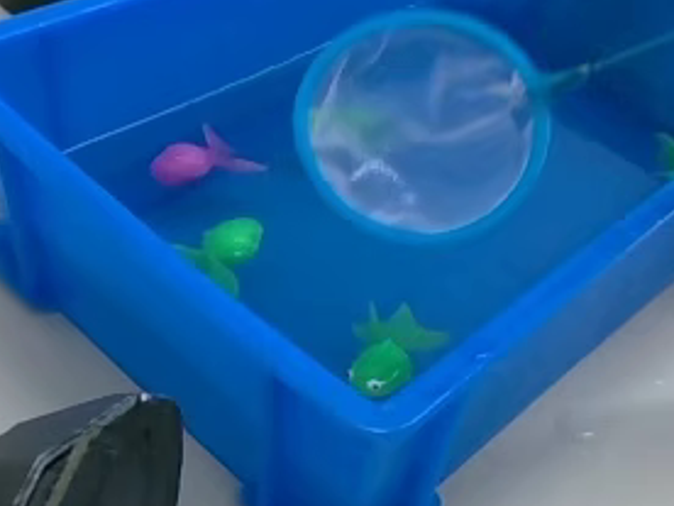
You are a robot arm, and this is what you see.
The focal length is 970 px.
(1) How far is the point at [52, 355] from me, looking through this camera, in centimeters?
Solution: About 31.5 centimeters from the camera.
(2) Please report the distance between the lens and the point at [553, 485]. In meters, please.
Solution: About 0.298 meters from the camera.
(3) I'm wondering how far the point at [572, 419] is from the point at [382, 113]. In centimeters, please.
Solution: My estimate is 12.3 centimeters.
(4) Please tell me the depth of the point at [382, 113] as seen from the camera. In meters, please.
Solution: It's about 0.281 meters away.
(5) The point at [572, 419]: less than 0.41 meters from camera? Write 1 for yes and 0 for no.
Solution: 1
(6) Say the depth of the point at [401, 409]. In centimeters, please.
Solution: Around 21.8 centimeters.
